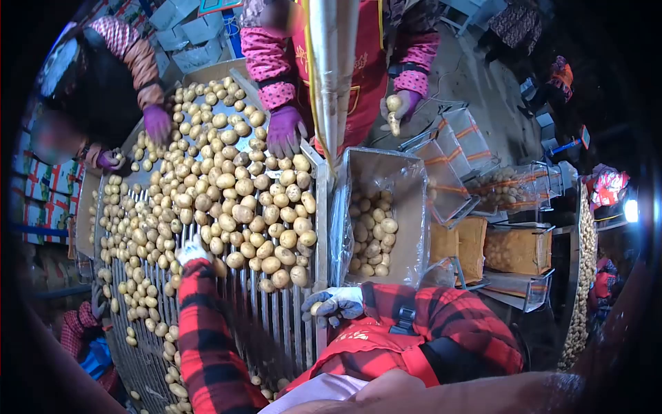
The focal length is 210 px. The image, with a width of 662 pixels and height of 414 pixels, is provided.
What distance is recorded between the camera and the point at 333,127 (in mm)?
329

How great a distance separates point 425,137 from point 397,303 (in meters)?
0.61

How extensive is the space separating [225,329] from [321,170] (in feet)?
1.49

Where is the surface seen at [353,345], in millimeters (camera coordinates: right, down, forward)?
(30, 188, 257)

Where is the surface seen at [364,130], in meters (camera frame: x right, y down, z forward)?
(0.133, -0.334, 0.808)

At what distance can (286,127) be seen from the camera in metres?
0.52

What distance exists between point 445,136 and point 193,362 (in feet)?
3.46

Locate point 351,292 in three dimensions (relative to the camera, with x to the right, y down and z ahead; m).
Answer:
(0.045, 0.181, 0.456)

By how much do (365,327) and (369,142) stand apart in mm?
1274

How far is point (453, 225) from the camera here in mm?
658

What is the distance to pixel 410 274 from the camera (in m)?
0.58

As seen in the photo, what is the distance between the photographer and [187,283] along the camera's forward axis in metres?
0.35

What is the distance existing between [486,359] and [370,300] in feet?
1.06

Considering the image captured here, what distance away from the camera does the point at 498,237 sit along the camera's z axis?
3.671 feet

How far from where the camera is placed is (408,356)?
202mm

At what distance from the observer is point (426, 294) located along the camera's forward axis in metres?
0.39

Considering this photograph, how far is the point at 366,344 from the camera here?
0.825 feet

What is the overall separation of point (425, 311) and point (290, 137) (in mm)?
530
